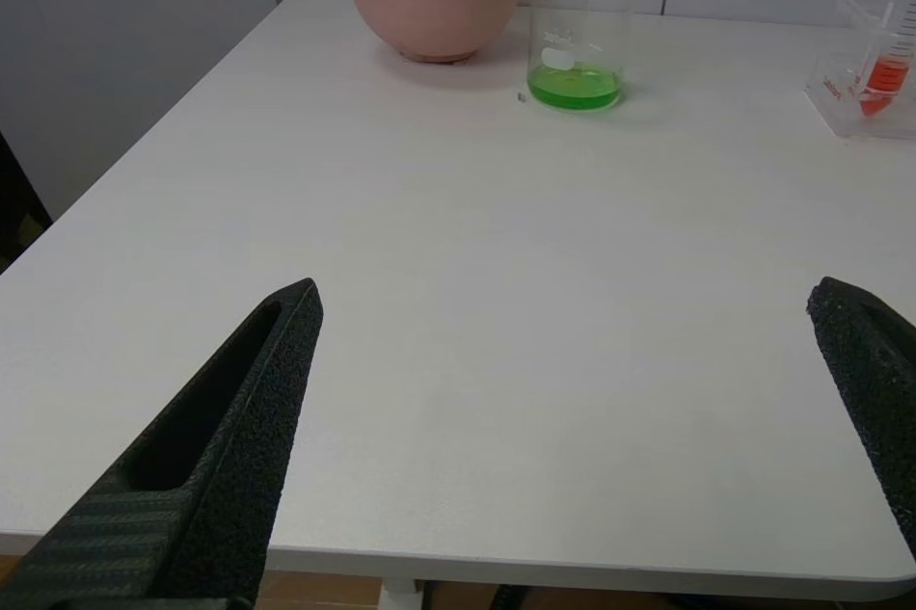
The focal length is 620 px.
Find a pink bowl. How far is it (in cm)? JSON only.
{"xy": [435, 15], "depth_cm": 47.5}
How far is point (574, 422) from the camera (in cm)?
26.3
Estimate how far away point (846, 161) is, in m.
0.434
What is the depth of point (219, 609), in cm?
6.0
